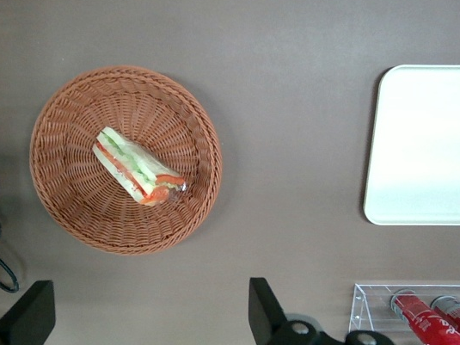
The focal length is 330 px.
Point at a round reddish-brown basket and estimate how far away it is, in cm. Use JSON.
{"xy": [62, 200], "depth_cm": 54.5}
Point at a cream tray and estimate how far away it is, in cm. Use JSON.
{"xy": [427, 144], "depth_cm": 55.7}
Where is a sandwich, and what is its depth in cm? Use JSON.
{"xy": [138, 166], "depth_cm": 48.6}
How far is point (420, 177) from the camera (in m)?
0.570
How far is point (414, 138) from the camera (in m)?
0.550
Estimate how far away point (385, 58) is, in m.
0.531
